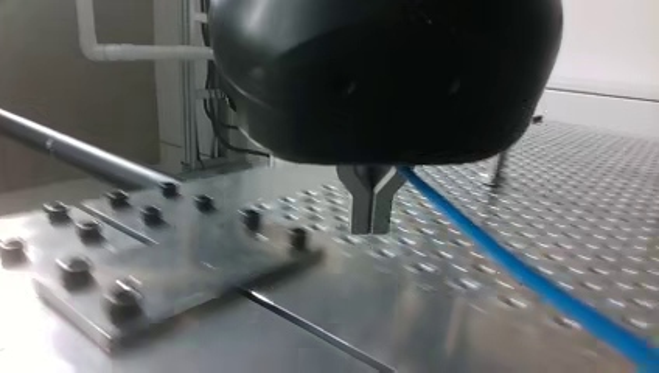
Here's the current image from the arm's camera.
### Which one's nearer, the bolted metal plate at (156,257) or point (115,48)?
the bolted metal plate at (156,257)

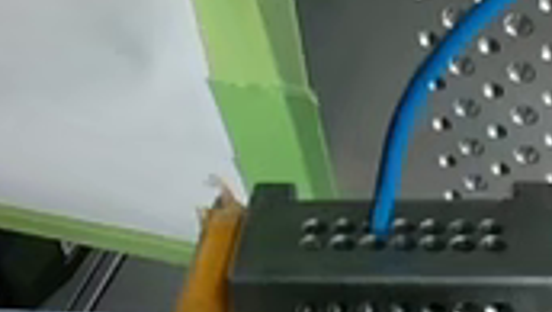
### Which one's nearer, point (518,139) or point (36,255)?
point (518,139)

